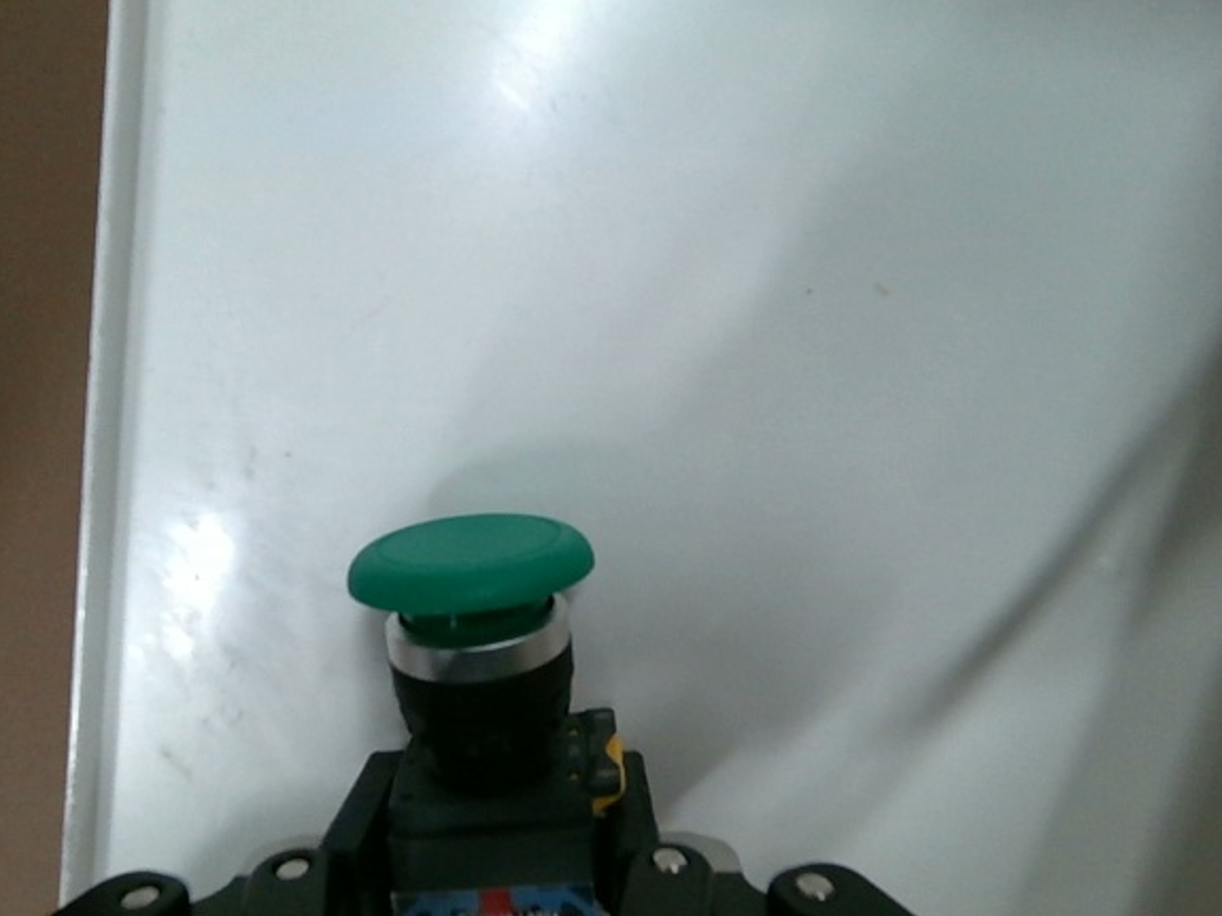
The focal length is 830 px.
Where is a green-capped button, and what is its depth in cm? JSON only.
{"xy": [455, 566], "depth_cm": 12.8}
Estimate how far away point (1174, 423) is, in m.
0.16
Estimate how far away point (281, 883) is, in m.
0.11
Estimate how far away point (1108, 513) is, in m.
0.16
